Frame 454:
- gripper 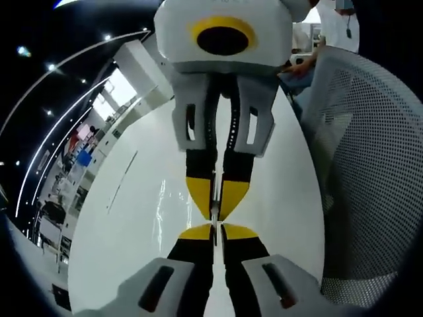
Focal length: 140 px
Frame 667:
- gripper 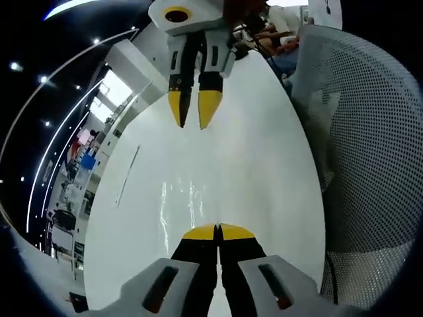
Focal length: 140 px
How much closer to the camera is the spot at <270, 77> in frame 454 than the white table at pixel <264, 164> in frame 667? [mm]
125mm.

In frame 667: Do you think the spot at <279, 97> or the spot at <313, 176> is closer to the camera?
The spot at <313, 176>.

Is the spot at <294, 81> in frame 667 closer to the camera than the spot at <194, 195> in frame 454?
No.

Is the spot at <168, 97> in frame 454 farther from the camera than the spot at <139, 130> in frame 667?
Yes.

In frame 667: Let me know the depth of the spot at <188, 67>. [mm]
Roughly 149mm.

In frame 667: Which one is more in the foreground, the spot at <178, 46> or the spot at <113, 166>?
The spot at <178, 46>.

